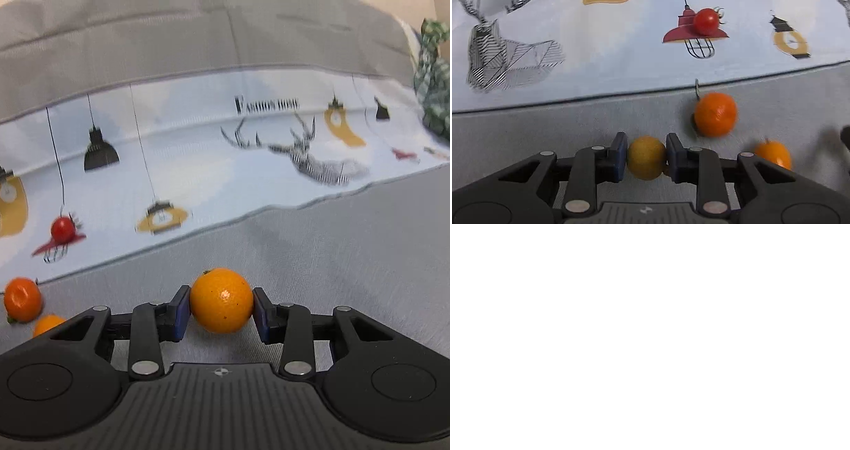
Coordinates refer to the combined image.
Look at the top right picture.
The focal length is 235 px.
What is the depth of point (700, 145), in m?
0.199
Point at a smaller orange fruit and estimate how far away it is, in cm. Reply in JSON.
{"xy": [773, 155], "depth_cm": 17.0}
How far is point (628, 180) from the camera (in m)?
0.180
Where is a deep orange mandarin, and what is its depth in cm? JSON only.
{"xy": [715, 114], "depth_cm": 18.5}
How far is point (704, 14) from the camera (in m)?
0.255
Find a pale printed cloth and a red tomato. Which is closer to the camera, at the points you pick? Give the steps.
Pale printed cloth: at (641, 3), depth ≈ 28.2 cm
Red tomato: at (705, 21), depth ≈ 25.6 cm
Compare the depths: 25.6 < 28.2
Closer: red tomato
